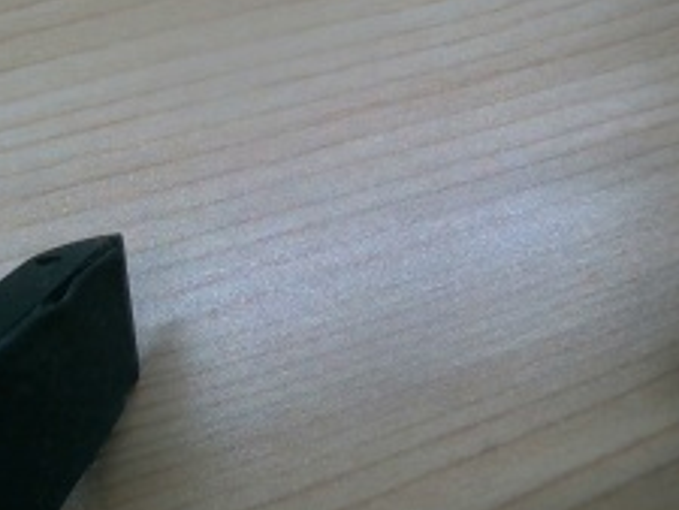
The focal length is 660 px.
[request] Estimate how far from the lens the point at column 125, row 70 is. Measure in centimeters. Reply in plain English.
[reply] 16.2 cm.
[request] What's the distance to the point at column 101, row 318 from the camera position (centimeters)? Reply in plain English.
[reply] It's roughly 9.0 cm from the lens.
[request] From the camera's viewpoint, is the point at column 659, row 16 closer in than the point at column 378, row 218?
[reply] no
